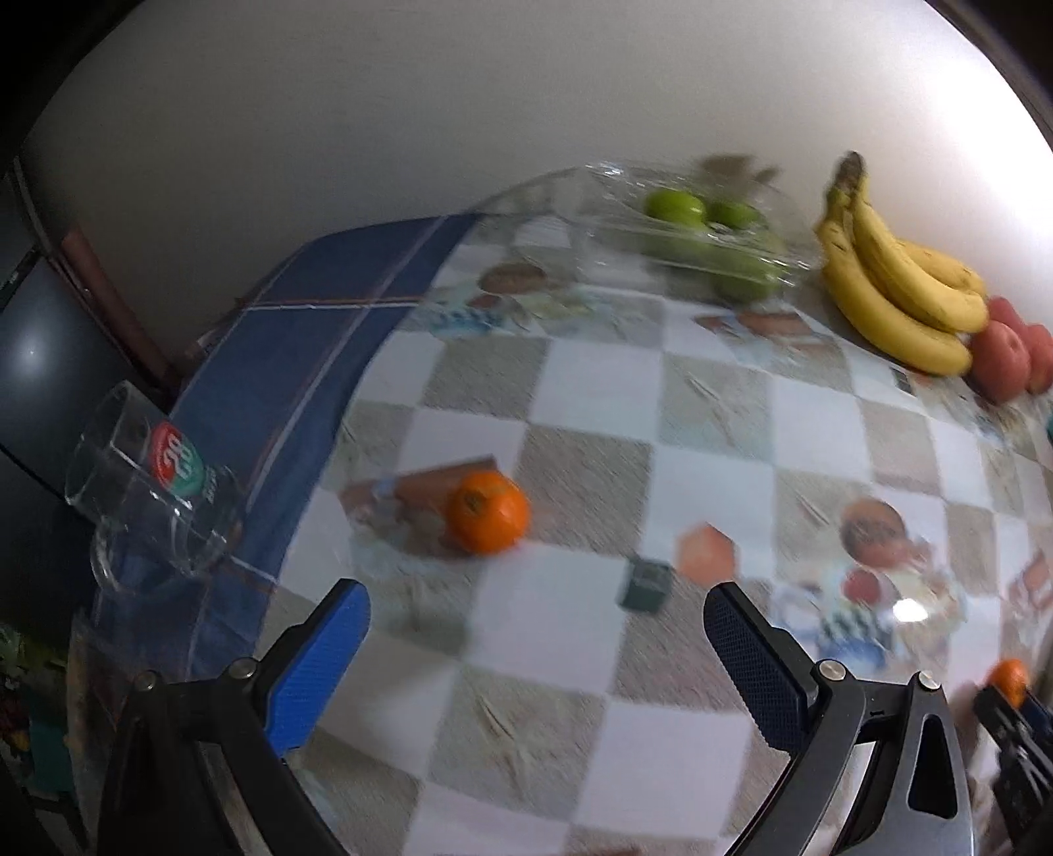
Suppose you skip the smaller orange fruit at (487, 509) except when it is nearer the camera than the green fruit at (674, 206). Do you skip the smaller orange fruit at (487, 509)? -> No.
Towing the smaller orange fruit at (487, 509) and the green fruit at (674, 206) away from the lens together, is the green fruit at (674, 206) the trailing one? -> No.
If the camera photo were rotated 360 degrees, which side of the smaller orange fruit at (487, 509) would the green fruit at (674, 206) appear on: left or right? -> Right.
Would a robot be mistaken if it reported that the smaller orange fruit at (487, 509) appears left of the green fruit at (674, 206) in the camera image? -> No.
